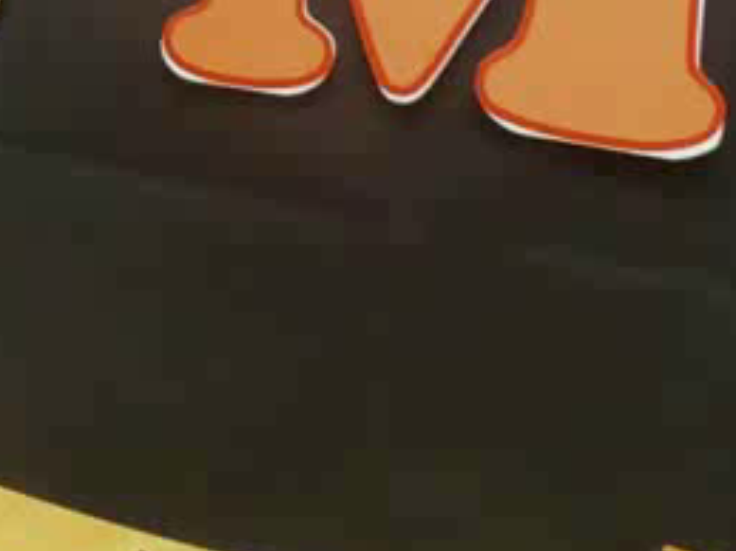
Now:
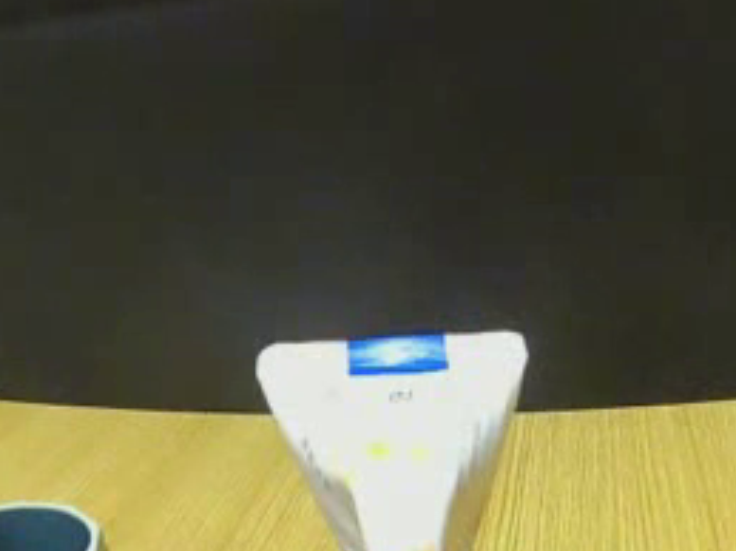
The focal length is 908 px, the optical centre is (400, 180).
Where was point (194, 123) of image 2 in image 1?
[172, 286]
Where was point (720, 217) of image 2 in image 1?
[584, 474]
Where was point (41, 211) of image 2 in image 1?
[13, 315]
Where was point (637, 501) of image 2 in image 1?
out of view
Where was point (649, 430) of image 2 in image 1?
out of view
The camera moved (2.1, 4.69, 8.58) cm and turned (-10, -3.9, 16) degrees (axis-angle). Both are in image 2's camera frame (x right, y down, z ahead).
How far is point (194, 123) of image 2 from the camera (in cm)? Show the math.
Same point in image 1: (172, 286)
Lens distortion: too large to triangulate
Depth ≈ 51.0 cm
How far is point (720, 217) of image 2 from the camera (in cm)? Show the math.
Same point in image 1: (584, 474)
Lens distortion: too large to triangulate
Depth ≈ 45.6 cm
